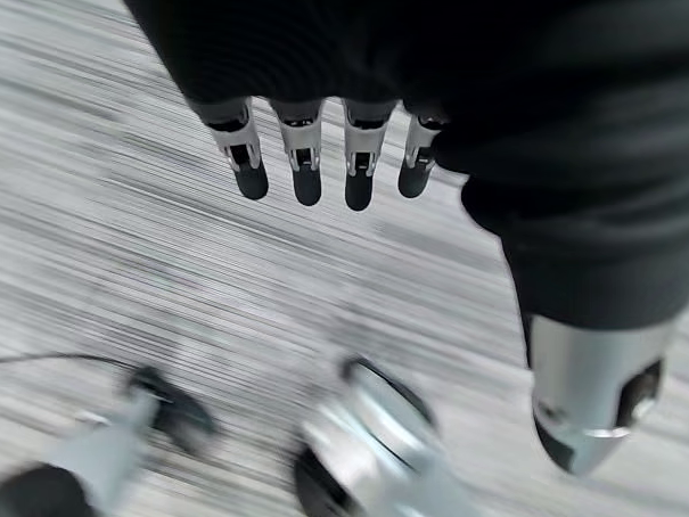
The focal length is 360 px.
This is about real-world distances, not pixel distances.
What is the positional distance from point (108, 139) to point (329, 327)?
0.484 meters

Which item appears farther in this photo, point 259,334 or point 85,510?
point 259,334

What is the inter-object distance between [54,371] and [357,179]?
2.268 feet

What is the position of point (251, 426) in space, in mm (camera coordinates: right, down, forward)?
(-159, 286, 594)

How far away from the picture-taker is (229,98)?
0.087 m

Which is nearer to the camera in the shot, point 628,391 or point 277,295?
point 628,391

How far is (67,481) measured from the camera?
1.243ft

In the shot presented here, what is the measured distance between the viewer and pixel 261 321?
60.3 centimetres

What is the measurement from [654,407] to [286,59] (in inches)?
31.47

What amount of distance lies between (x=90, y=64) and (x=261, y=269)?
1.473 feet

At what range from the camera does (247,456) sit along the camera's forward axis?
1.943 ft

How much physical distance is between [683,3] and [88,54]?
82.3 centimetres

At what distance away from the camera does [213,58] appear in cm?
7.2

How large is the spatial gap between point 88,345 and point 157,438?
0.642 feet

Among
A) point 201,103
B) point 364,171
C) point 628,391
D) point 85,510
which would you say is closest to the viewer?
point 628,391

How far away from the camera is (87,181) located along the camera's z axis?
61.9 cm

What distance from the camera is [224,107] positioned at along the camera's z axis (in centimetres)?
11.2

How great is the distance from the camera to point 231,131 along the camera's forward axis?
0.443 feet

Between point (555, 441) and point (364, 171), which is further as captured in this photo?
point (364, 171)

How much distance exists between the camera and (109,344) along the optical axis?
0.606 meters

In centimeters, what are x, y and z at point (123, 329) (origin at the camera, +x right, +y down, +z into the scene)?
(-37.1, 12.1, 60.6)

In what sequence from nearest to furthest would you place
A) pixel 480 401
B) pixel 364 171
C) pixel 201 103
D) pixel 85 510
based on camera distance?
pixel 201 103, pixel 364 171, pixel 85 510, pixel 480 401

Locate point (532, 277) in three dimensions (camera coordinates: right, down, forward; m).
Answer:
(0.034, 0.003, 0.063)
